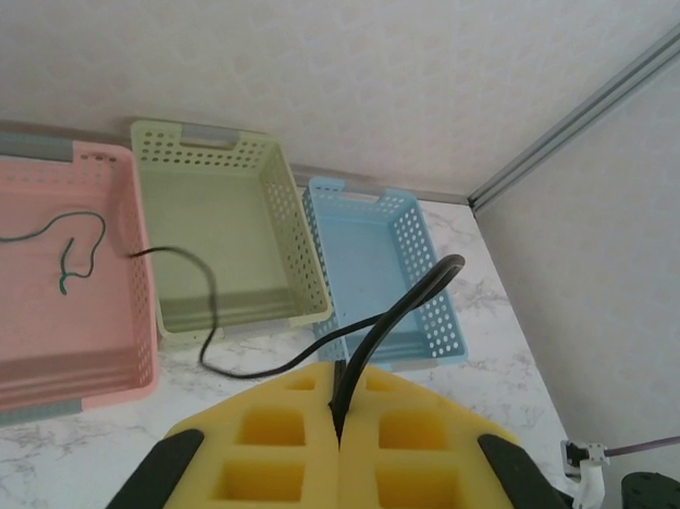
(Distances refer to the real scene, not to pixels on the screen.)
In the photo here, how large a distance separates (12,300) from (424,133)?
2.080 ft

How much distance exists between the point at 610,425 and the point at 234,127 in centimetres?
82.2

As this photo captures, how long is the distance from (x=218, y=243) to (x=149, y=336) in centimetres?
19.9

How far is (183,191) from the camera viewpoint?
607mm

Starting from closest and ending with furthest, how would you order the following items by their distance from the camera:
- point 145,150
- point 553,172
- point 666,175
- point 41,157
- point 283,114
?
point 41,157
point 145,150
point 283,114
point 666,175
point 553,172

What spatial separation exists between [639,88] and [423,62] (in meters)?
0.41

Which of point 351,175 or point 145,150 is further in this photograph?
point 351,175

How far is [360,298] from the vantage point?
26.51 inches

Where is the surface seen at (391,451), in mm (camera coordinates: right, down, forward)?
(7, 28, 60)

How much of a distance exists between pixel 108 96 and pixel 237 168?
0.20 m

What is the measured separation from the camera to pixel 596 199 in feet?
2.58

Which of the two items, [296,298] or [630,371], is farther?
[630,371]

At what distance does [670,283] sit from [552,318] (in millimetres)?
218

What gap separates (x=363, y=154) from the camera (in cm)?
75.4

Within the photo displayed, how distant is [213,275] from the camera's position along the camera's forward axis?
0.57 metres

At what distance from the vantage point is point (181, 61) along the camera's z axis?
49.4cm

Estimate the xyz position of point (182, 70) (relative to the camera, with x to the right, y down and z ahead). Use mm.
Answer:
(-189, -221, 505)

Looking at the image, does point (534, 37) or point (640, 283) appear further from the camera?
point (640, 283)

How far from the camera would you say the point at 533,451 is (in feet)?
2.32

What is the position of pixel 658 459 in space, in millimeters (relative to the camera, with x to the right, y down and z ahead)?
(528, 339, 700)

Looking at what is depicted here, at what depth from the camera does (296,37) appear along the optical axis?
0.50 meters

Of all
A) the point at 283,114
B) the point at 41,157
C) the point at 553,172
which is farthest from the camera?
the point at 553,172

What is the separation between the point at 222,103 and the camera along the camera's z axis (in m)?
0.57
